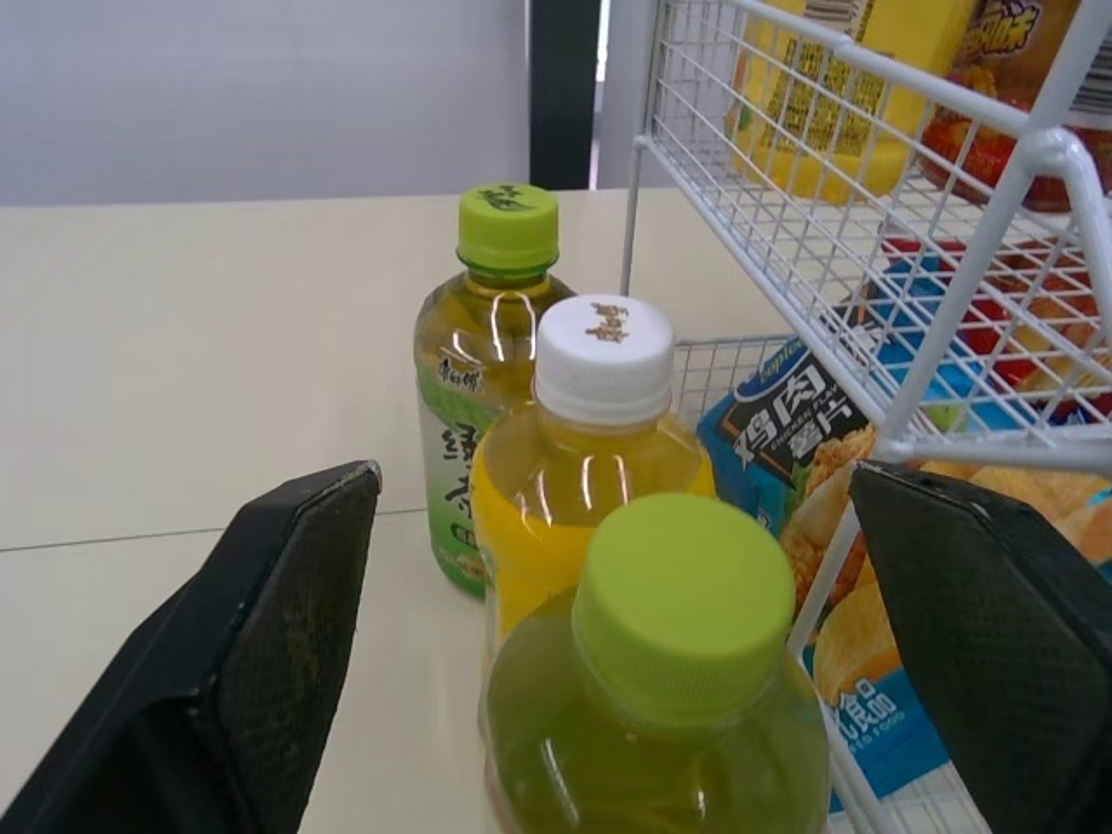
check: width of the lime cap at (685,600) < 3.6 cm?
=> Yes.
Compute the norm of the vector from the lime cap at (685,600) to the white screw cap at (603,346). [centimeters]
=> 7.2 cm.
Looking at the white screw cap at (603,346), how wide is it (centimeters)?
=> 2.8 cm.
I'm trying to figure out if the lime cap at (685,600) or the white screw cap at (603,346) is closer to the camera. Which?
=> The lime cap.
